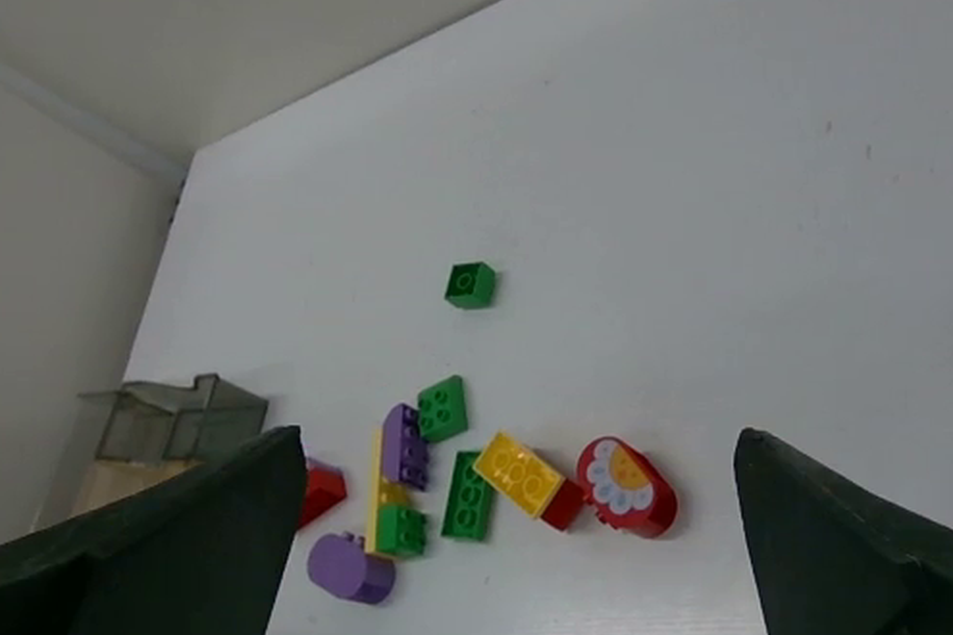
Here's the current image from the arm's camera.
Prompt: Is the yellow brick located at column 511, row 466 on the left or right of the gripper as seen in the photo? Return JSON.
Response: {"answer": "left"}

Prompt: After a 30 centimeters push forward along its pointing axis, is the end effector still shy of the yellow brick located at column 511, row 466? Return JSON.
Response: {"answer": false}

